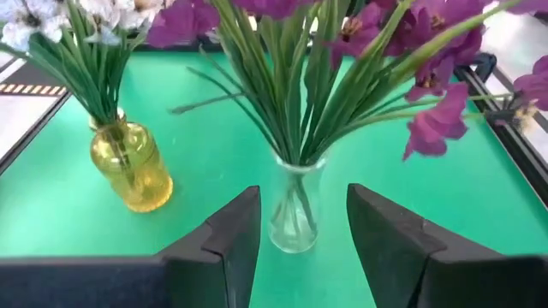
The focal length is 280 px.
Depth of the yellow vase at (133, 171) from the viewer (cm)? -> I'd say 29.6 cm.
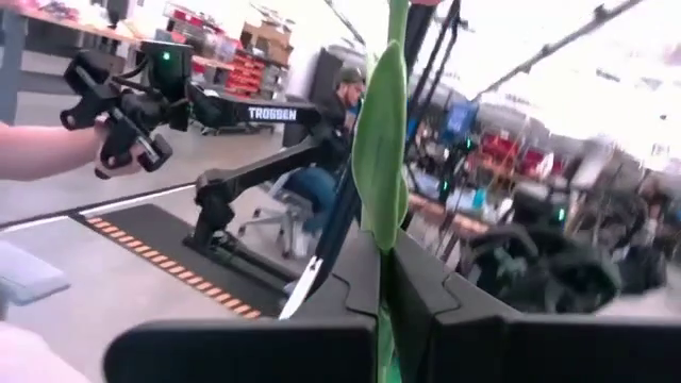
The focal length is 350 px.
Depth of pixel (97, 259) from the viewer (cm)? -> I'd say 171.6 cm.
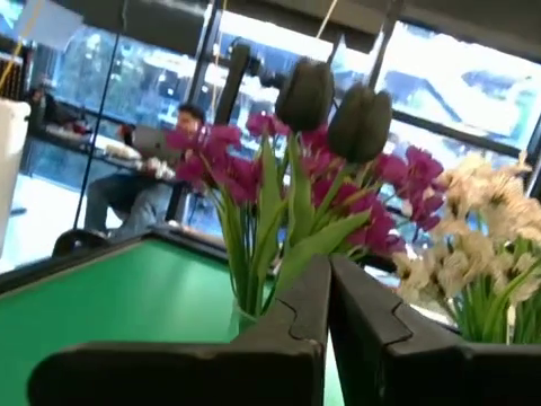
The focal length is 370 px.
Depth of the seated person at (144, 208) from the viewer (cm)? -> I'd say 265.3 cm.
